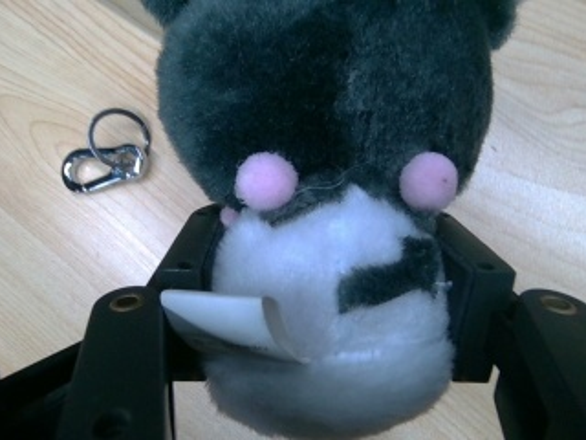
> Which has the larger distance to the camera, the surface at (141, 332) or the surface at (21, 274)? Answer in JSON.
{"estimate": "surface at (21, 274)"}
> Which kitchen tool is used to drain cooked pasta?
A colander
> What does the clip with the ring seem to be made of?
Shiny metal
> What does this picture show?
It shows a plush toy held between the black jaws of a gripper, above a light wood-grain surface with a metal clip and ring on it.
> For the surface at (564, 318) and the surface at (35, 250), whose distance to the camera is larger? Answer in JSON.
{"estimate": "surface at (35, 250)"}
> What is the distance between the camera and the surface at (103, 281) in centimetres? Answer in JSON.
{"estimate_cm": 20.0}
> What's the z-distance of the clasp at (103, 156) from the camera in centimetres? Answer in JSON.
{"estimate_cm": 19.9}
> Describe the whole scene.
A black gripper is holding a dark and white plush toy with two pink pompoms and a pale tag sticking out of it. Below it is a light surface with a wood grain pattern. A silver metal clip with a ring lies on the surface to the left.
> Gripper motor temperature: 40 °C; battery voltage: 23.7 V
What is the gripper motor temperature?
The gripper motor temperature is 40 °C.
